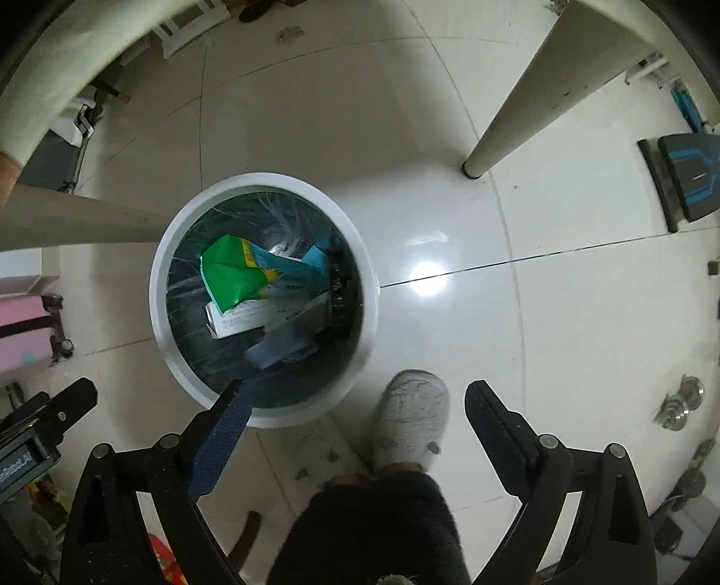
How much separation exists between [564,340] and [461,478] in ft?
0.986

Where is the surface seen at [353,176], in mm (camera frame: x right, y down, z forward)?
(-6, -186, 367)

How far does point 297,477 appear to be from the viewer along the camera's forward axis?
41.5 centimetres

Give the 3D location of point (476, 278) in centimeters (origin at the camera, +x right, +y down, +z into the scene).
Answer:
(17.2, -4.0, 37.3)

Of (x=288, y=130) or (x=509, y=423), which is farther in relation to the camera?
(x=288, y=130)

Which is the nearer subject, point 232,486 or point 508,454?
point 508,454

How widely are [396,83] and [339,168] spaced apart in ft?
0.596

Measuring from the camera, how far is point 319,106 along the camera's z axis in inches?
13.79

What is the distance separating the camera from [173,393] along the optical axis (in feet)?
1.333

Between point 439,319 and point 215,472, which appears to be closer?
point 215,472

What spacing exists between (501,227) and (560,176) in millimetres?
164

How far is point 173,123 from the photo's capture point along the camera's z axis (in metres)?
0.357

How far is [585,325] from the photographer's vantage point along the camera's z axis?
0.360 m

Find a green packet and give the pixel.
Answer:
(229,270)

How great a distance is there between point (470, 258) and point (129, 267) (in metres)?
0.580

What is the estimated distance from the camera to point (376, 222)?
372 mm

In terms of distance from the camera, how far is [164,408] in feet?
1.338

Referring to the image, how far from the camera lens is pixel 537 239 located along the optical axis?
353 mm

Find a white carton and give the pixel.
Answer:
(243, 317)
